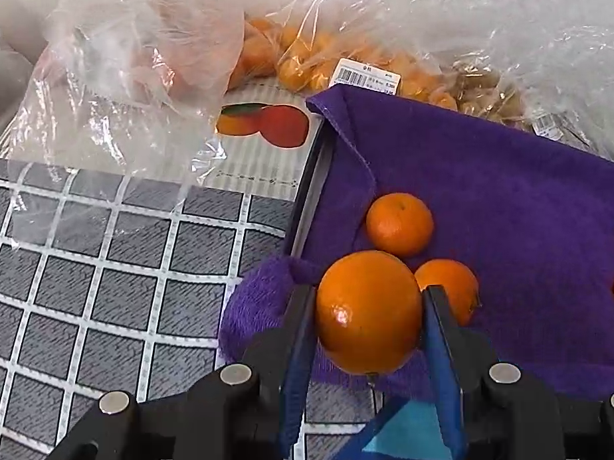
Would the big orange at (369, 305) make it through a 1.2 centimetres-wide passage?
Answer:
No
What is the direct line distance between the purple towel at (539, 215) and the big orange at (369, 305)? Give it in cm. A rough figure will do.
Answer:
25 centimetres
